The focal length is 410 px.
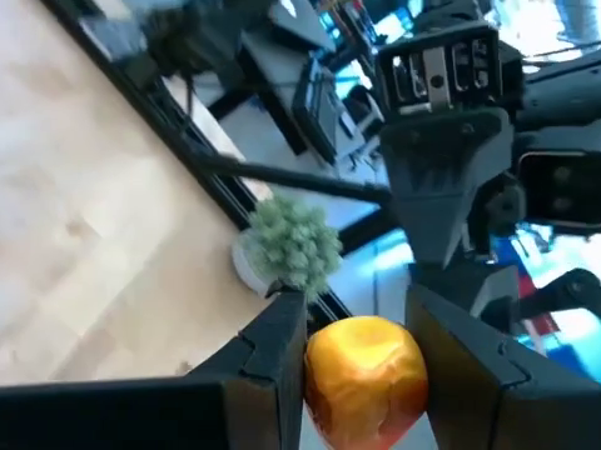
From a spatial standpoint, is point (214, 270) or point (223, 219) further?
point (223, 219)

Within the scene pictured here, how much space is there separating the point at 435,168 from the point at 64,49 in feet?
1.647

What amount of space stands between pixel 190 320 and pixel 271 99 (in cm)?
60.4

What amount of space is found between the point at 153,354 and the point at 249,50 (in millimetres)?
713

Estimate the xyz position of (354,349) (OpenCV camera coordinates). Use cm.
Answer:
(1.2, 2.8, 8.9)

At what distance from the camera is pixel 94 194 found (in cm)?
43.2

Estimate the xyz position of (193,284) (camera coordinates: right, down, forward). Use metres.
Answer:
(-0.127, 0.071, 0.489)

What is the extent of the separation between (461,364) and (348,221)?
54.9 centimetres

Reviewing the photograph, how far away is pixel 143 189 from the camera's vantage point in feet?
1.629

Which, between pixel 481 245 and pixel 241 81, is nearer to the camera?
pixel 481 245

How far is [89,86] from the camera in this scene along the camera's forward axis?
0.504 metres

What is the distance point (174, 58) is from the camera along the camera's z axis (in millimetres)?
544

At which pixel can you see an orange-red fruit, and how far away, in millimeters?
(364, 374), 84 millimeters

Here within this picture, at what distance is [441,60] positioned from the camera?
182 mm

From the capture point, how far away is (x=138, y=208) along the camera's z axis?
1.554 ft

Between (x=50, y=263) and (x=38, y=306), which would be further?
(x=50, y=263)

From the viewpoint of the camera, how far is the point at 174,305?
448mm

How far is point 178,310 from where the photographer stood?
0.449 meters
